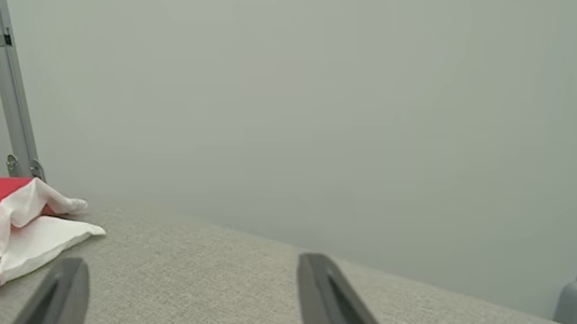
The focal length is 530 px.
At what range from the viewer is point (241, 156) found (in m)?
0.74

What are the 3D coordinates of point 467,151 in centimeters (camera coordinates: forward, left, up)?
(63.3, -18.9, 0.9)

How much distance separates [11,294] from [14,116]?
0.66 m

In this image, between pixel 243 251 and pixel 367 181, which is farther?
pixel 367 181

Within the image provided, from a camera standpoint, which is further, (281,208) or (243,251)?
(281,208)

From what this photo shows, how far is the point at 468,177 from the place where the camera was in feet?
2.11

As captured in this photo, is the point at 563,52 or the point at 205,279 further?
the point at 563,52

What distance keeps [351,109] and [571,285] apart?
31.3cm

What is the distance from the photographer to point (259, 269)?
413 mm

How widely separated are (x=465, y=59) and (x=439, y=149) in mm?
98

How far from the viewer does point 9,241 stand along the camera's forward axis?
0.40 meters

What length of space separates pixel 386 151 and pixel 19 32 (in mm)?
619

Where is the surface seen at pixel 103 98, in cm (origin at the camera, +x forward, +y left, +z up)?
(81.1, 28.6, 10.2)

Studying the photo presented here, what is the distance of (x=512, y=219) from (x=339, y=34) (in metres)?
0.28

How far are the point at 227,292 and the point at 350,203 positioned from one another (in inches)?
13.79

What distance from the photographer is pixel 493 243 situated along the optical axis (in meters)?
0.66

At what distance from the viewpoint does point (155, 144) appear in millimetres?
794

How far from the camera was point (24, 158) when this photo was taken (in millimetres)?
941

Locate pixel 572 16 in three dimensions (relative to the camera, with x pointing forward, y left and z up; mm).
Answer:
(559, -252, 129)

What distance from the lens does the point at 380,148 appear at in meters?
0.67

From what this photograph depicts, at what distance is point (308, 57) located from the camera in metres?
0.67
